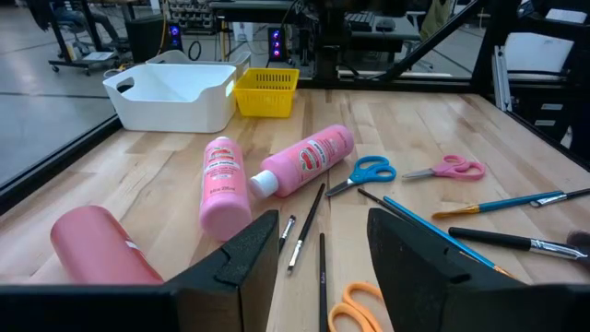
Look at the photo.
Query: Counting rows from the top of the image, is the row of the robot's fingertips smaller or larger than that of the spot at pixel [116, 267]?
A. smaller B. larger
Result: A
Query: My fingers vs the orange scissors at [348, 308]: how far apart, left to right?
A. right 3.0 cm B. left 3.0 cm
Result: A
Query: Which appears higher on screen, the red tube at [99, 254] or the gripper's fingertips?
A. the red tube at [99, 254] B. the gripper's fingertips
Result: B
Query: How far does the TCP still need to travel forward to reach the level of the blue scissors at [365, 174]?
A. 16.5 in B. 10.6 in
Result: B
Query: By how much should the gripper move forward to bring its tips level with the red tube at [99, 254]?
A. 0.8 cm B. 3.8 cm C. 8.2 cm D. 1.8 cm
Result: C
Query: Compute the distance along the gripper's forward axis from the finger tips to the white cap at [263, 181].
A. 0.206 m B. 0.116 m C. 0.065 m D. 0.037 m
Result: A
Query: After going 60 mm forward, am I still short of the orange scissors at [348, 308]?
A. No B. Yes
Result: B
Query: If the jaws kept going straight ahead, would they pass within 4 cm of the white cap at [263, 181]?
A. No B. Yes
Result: A
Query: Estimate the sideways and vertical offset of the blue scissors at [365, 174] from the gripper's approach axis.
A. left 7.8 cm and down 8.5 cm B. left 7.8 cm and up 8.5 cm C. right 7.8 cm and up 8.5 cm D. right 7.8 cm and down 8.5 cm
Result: D
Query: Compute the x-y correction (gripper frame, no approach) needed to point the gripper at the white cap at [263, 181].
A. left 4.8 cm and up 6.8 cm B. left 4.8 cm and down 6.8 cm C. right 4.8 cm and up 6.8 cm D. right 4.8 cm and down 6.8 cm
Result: B
